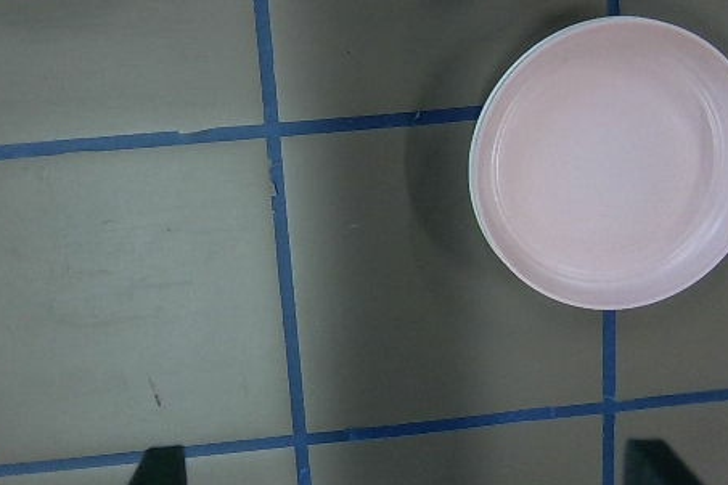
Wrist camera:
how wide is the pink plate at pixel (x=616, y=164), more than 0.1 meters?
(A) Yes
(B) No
A

